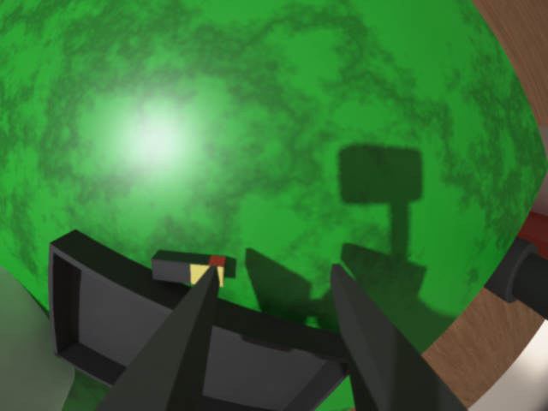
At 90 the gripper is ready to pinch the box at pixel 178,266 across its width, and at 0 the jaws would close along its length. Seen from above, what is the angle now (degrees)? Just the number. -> 7
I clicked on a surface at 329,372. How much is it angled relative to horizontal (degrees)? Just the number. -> 90
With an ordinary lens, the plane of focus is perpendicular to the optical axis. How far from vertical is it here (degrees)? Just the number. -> 77
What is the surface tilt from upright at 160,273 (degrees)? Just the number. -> 90
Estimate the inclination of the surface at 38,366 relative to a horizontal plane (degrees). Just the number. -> 85
